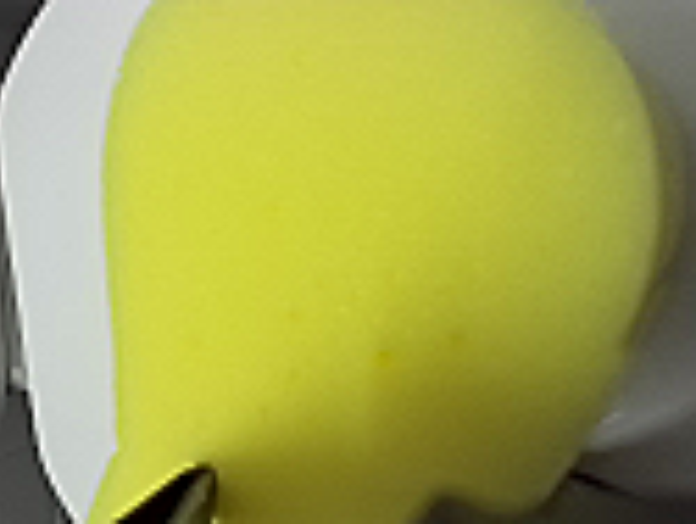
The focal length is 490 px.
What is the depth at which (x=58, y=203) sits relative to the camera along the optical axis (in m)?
0.291

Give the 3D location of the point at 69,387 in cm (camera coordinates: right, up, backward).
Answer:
(-18.7, -8.5, -30.8)

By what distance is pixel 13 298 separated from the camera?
0.322m

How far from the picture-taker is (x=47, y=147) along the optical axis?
0.288 meters

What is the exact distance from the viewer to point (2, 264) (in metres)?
0.317

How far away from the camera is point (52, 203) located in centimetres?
29.2

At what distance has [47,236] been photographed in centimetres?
29.7

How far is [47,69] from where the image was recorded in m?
0.278

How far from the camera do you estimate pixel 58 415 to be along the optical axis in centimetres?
31.2

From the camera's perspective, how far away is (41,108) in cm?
28.7
